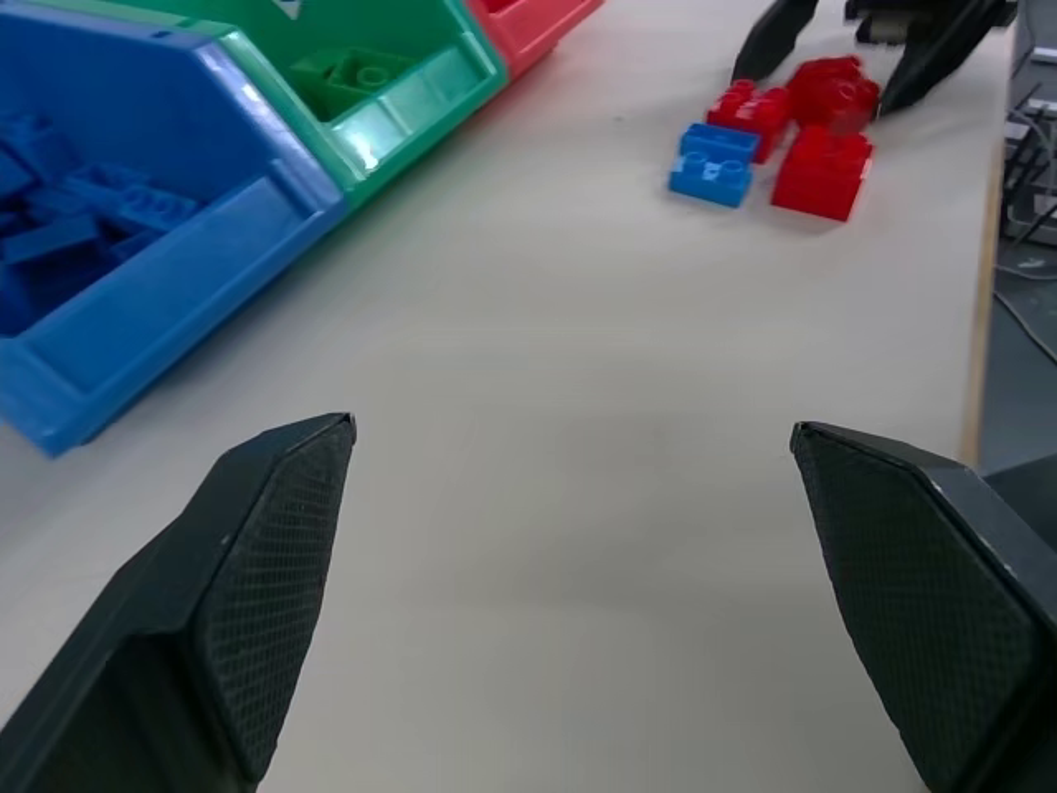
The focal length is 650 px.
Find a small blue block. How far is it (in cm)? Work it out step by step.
Pixel: (717, 180)
Opposite edges: (674, 167), (749, 188)
Span in pixels = sqrt((749 - 674)**2 + (188 - 167)**2) = 78 px
Actual span ~ 3.3 cm
Depth = focal length * actual span / span in pixels = 650 * 3.3 / 78 = 27.5 cm
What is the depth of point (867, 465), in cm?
8.1
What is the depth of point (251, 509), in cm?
6.7
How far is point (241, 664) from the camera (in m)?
0.064
